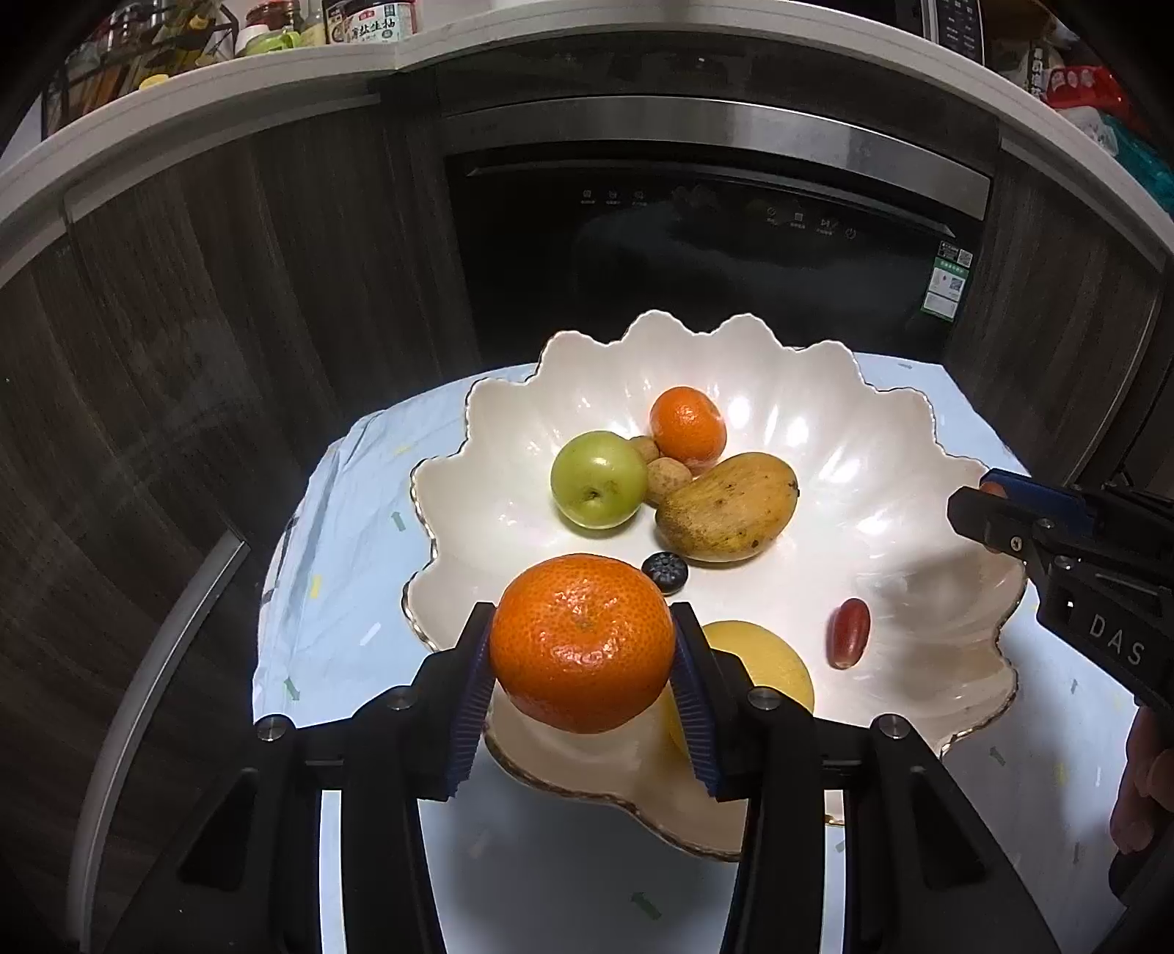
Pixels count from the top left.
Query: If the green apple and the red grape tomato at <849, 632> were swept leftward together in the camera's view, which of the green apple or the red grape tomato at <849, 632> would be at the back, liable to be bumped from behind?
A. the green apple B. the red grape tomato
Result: B. the red grape tomato
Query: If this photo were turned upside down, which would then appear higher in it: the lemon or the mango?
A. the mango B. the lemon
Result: B. the lemon
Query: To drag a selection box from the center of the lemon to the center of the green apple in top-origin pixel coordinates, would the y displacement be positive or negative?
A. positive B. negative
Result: B. negative
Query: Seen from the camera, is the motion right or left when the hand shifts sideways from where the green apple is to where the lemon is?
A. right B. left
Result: A. right
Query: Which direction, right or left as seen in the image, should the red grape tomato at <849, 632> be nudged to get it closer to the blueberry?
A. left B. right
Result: A. left
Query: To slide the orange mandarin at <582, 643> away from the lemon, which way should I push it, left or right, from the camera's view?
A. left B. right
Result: A. left
